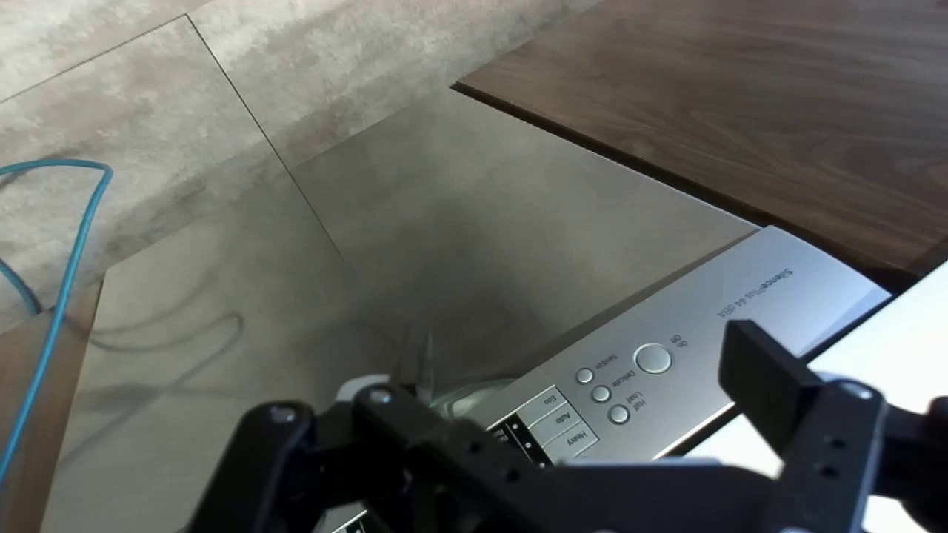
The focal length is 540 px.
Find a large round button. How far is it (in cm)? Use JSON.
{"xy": [653, 357], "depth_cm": 34.0}
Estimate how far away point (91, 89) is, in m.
0.757
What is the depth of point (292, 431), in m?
0.102
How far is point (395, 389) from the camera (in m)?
0.119
